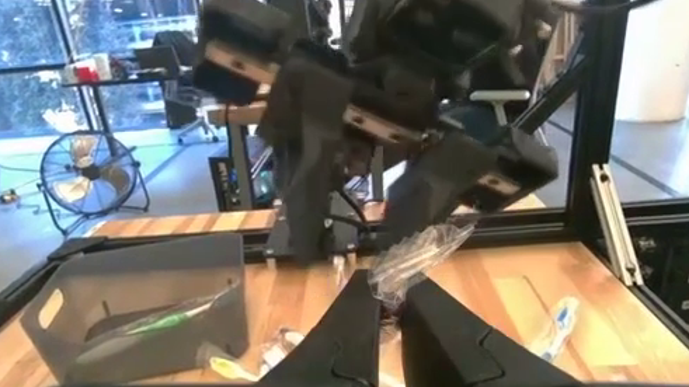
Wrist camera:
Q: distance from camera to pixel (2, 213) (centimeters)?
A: Somewhere near 328.7 centimeters.
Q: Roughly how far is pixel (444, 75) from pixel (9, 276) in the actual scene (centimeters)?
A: Around 288.5 centimeters, point to point.
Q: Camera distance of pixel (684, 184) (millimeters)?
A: It's roughly 2570 millimeters from the lens.
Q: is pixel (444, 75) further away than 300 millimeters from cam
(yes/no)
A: no
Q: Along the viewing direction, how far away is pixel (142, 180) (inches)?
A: Roughly 128.9 inches.
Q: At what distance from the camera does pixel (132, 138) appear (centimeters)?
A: I'd estimate 416.7 centimeters.
